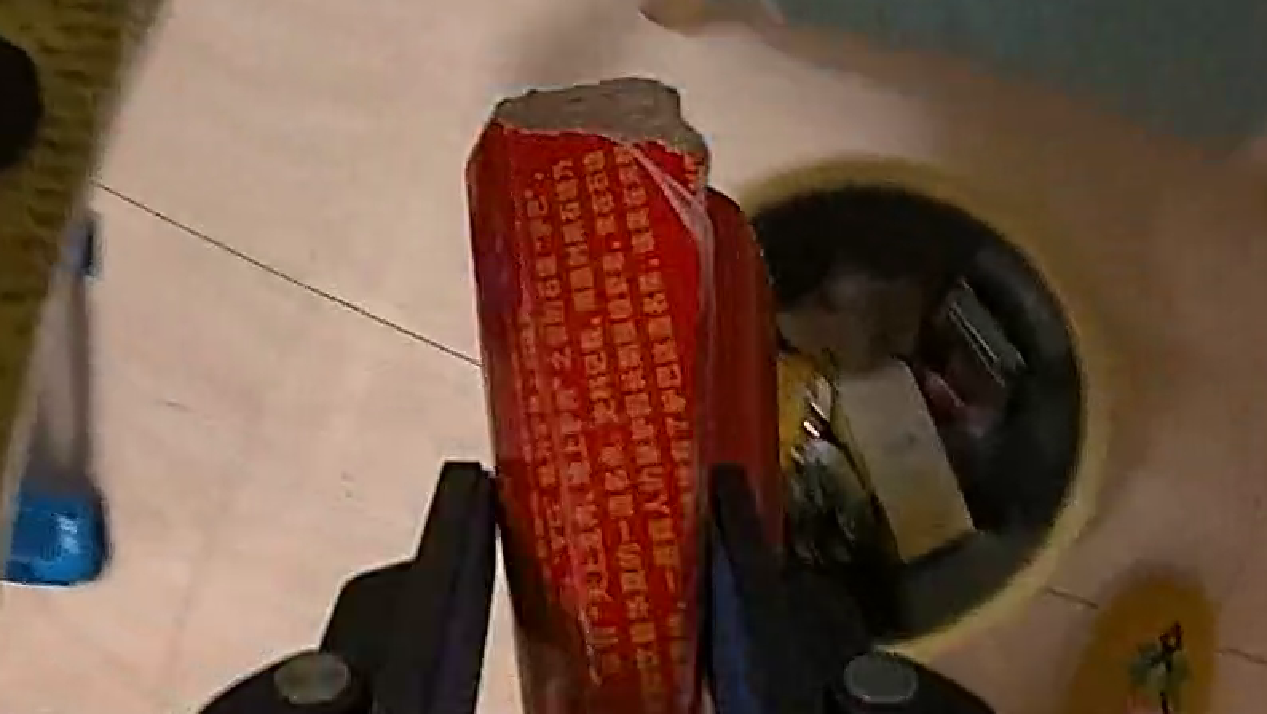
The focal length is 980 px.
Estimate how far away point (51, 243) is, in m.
0.12
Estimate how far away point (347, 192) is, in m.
0.83
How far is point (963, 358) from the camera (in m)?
0.55
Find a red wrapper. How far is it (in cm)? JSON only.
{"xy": [591, 222], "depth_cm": 10.9}
